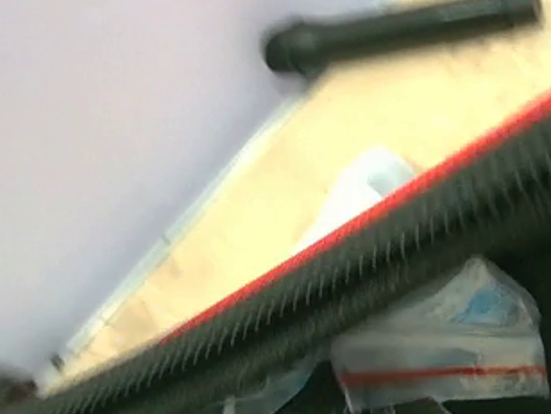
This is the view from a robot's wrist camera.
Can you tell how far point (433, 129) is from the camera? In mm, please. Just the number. 496
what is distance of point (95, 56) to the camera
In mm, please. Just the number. 555
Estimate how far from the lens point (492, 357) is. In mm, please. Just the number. 106
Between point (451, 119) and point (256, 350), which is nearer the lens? point (256, 350)
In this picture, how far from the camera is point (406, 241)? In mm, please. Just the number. 76
